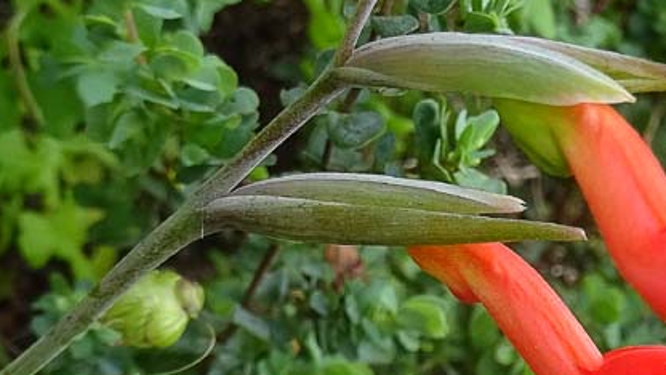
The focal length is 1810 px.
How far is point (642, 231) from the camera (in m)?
0.15
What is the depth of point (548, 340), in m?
0.16
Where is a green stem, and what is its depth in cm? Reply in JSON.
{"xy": [77, 316], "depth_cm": 15.6}
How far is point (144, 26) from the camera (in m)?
0.18
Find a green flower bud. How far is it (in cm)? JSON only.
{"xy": [378, 212], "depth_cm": 14.1}
